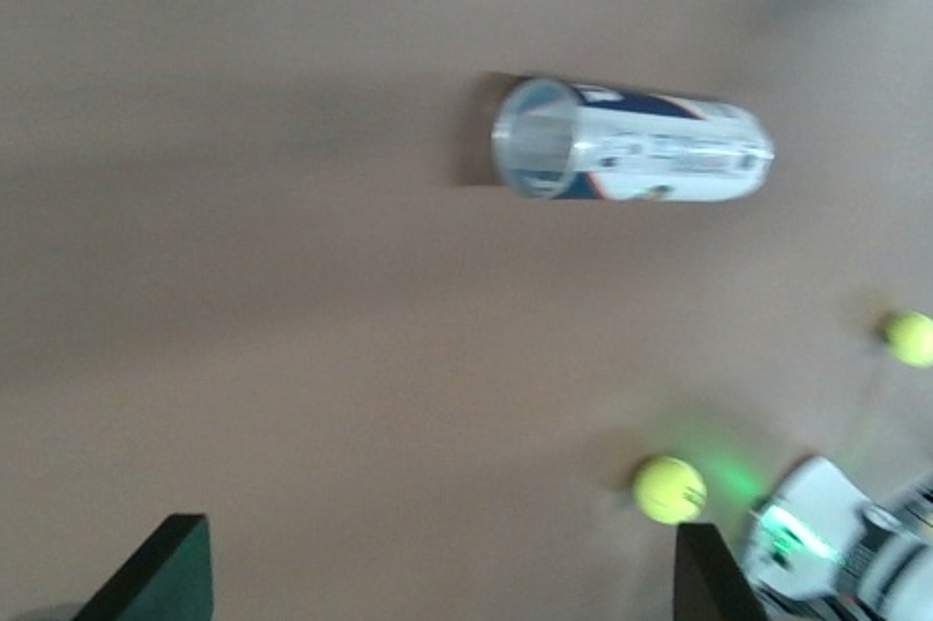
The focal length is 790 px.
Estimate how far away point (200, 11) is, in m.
0.38
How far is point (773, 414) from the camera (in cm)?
97.2
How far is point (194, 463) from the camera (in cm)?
49.5
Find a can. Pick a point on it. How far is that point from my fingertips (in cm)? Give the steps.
Where the fingertips would meet: pixel (443, 565), depth ≈ 16.4 cm
Can: pixel (579, 141), depth ≈ 47.2 cm
Ahead = object depth - fingertip depth = 47.2 - 16.4 = 30.8 cm
Right of the fingertips ≈ 6.2 cm
Down from the fingertips ≈ -13.7 cm
Straight-line distance = sqrt(ahead^2 + right^2 + down^2) = sqrt(30.8^2 + 6.2^2 + (-13.7)^2) = 34.3 cm
